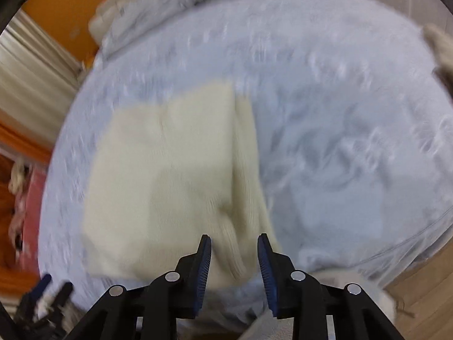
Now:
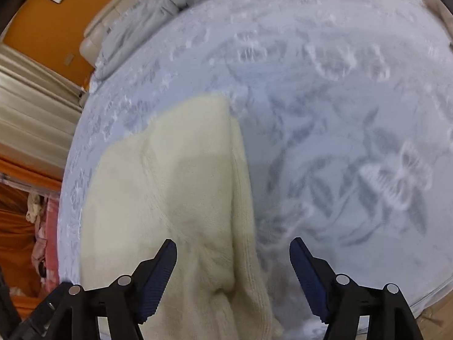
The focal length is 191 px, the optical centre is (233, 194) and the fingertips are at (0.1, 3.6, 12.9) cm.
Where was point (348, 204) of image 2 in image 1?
[330, 162]
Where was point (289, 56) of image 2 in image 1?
[294, 59]
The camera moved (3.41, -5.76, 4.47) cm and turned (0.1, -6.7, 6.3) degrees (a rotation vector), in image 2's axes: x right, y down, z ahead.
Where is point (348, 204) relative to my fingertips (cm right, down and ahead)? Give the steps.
Same point in image 1: (330, 162)
Lens distortion: too large to triangulate
Depth by eye: about 13.5 cm
Right of the camera: about 9.4 cm
Down from the camera: about 0.8 cm
From the fingertips = (right, down, depth) - fingertips = (9.4, 0.8, 13.5) - (0.1, 3.6, 12.9) = (9.3, -2.8, 0.6) cm
Would closing now pinch that exact spot? no
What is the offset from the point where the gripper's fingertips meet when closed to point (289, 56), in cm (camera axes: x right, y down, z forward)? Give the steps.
Same point in image 1: (294, 59)
Lens distortion: too large to triangulate
Depth by eye: about 20.4 cm
Right of the camera: about 7.8 cm
Down from the camera: about -19.1 cm
From the fingertips = (right, down, depth) - fingertips = (7.8, -19.1, 20.4) - (0.1, 3.6, 12.9) = (7.7, -22.7, 7.5) cm
Would closing now pinch that exact spot? no
